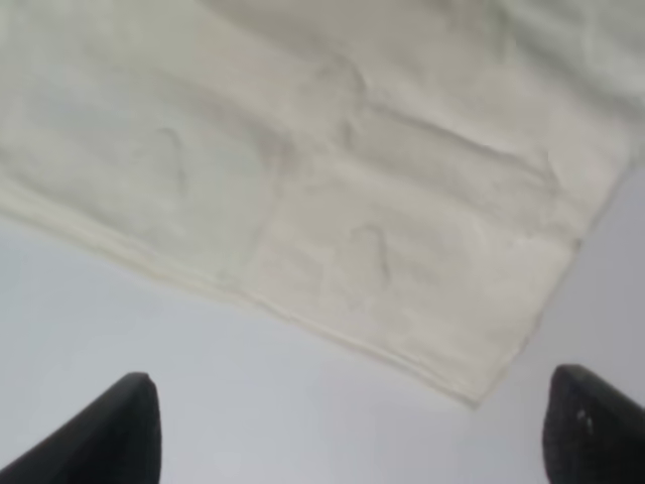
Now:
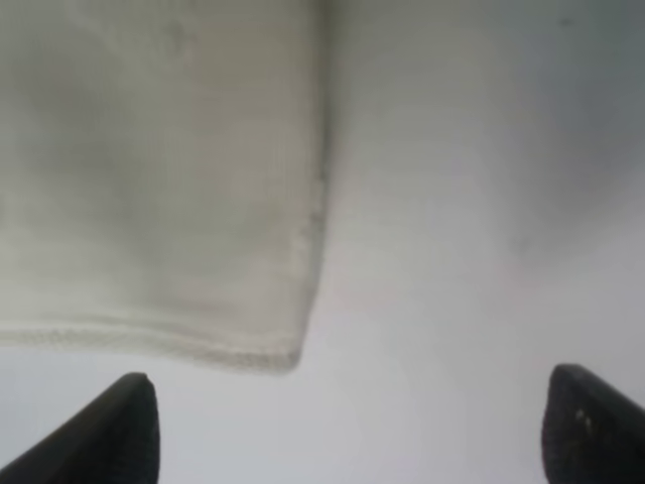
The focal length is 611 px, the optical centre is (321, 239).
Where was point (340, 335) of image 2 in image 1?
[498, 385]
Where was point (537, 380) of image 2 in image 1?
hidden
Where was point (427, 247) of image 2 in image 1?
[570, 350]
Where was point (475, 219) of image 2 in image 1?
[601, 343]
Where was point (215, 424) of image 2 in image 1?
[391, 418]
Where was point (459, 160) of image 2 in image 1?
[606, 310]
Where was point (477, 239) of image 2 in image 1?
[597, 355]
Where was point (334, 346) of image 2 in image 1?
[491, 391]
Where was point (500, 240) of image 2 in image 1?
[608, 359]
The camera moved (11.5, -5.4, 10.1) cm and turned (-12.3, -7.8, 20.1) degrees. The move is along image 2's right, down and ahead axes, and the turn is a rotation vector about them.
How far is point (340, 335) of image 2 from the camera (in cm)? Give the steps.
Match in image 1: (498, 385)
Lens distortion: small
Without the rotation = (498, 385) rotated by (12.3, 7.8, -20.1) degrees = (606, 171)
Disparity in x = 606 − 340 = 266 px
Pixels from centre = 606 − 321 = 285 px
Depth = (focal length × move right − pixels from centre × move ahead) / disparity = (611 × 11.5 − 285 × 10.1) / 266 = (7026.5 − 2878.5) / 266 = 4148 / 266 = 15.6 cm
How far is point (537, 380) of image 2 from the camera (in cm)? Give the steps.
Match in image 1: hidden, so can't triangulate
Estimated depth ≈ 16.0 cm
